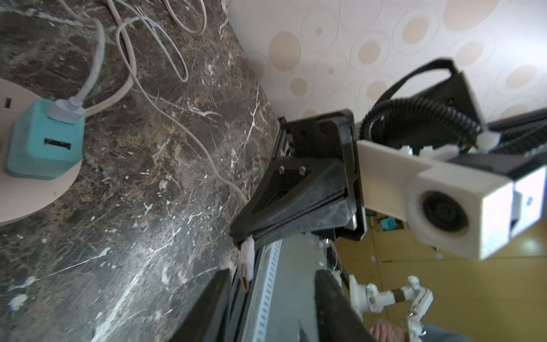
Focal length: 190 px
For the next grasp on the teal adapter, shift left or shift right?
left
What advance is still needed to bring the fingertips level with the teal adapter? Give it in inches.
2.2 in more.
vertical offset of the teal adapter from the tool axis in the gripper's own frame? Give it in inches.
Around 1.8 in up, I think.
